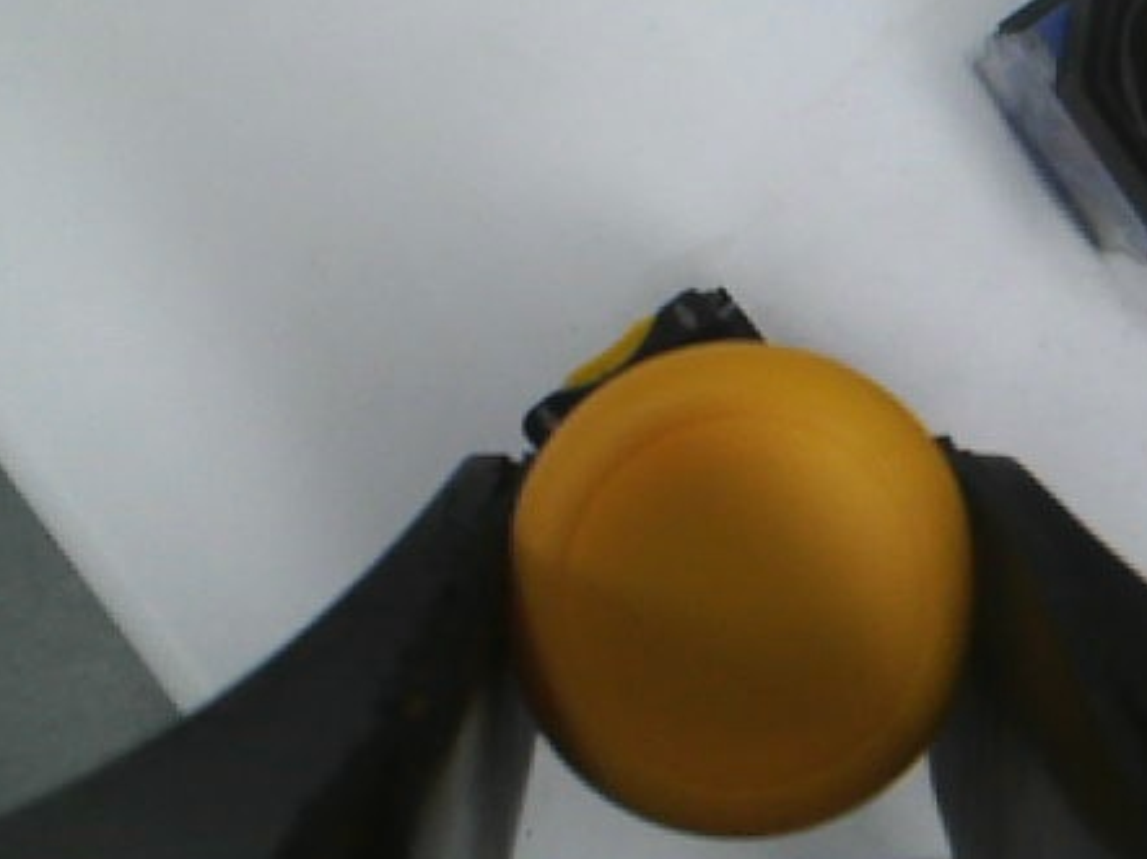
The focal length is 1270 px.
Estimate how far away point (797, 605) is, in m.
0.102
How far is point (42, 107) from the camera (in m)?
0.174
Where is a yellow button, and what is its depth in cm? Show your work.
Location: (740, 528)
Opposite edges: (742, 343), (742, 834)
Apparent size = 834 − 343 = 491 px
Real size ≈ 3.9 cm
Depth = focal length × real size / apparent size = 1270 × 3.9 / 491 = 10.1 cm
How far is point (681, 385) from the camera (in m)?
0.105
